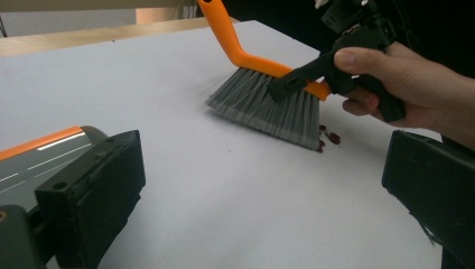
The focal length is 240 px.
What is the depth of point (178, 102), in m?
0.307
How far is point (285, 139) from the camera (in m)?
0.295
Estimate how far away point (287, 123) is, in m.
0.286
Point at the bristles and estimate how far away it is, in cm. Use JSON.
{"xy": [263, 107], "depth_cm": 28.6}
